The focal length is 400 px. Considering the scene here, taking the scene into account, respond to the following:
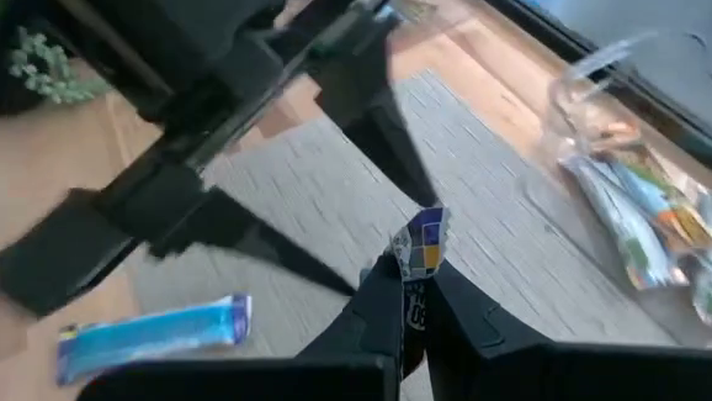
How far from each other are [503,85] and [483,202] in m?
0.169

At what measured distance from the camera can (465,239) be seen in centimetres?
33.9

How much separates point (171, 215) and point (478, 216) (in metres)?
0.278

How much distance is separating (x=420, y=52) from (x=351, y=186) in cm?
21.9

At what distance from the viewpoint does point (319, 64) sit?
0.161m

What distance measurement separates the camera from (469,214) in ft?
1.161

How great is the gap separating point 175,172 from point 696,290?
36.2 cm

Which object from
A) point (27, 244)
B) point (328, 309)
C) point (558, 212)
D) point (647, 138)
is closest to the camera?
point (27, 244)

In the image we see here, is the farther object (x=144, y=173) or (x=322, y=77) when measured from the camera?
(x=322, y=77)

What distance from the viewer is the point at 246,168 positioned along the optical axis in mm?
391

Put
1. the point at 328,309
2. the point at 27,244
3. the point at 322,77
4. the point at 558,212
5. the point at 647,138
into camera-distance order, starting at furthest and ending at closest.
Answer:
the point at 647,138
the point at 558,212
the point at 328,309
the point at 322,77
the point at 27,244

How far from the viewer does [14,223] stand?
361mm

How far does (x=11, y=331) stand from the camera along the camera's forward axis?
1.005 ft

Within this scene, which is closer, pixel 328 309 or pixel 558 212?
pixel 328 309

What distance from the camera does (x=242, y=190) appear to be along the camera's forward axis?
1.231ft

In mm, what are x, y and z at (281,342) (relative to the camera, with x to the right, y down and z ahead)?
(-55, 104, 295)

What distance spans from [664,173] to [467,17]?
316mm

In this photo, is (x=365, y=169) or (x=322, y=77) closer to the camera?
(x=322, y=77)

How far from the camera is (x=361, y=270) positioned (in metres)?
0.323

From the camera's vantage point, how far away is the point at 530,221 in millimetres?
348

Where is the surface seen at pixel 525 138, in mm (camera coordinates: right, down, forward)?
(174, -63, 404)

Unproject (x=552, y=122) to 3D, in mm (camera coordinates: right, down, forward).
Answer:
(209, -82, 416)

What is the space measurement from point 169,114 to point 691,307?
374 millimetres
